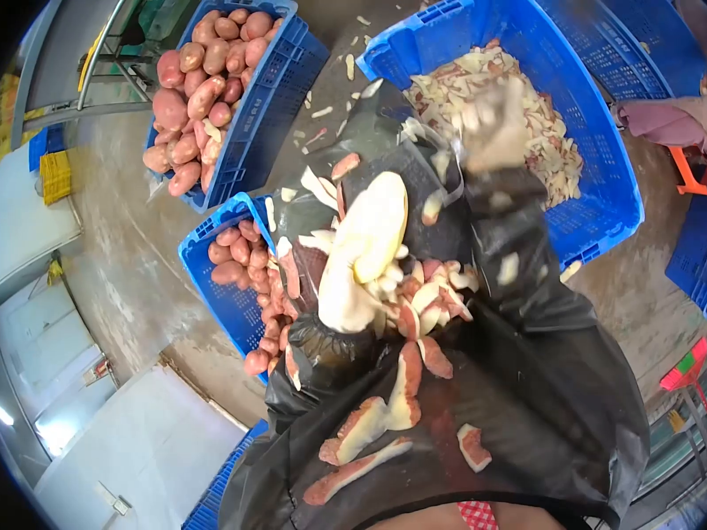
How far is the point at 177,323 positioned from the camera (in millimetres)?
1430

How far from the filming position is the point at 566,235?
0.462 metres

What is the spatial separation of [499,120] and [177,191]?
0.711 metres

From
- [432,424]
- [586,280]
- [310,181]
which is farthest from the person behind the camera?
[586,280]

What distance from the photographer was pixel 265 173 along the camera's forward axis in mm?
823

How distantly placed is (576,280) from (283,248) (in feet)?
2.830

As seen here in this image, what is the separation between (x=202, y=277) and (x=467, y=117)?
0.840m

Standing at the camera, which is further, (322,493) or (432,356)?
(432,356)

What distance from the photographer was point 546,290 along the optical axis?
0.261 m

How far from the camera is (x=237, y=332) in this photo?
81.9 centimetres

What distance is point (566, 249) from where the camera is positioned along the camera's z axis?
431mm

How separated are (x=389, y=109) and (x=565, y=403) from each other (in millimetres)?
382

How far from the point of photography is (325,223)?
0.395 meters

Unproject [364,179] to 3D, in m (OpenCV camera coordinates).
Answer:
(0.012, -0.102, 0.315)

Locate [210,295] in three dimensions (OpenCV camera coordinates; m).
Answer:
(-0.465, 0.100, 0.788)

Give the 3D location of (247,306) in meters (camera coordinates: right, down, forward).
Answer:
(-0.377, 0.146, 0.898)

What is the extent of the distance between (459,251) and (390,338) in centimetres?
15.9

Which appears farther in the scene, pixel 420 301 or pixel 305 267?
pixel 305 267

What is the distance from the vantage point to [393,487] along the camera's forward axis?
0.497 ft

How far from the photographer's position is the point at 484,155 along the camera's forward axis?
24.8 centimetres

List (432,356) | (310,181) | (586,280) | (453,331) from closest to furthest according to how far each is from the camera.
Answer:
(432,356) → (453,331) → (310,181) → (586,280)

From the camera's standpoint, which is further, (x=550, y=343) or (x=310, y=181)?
(x=310, y=181)

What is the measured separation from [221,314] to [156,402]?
5.290ft
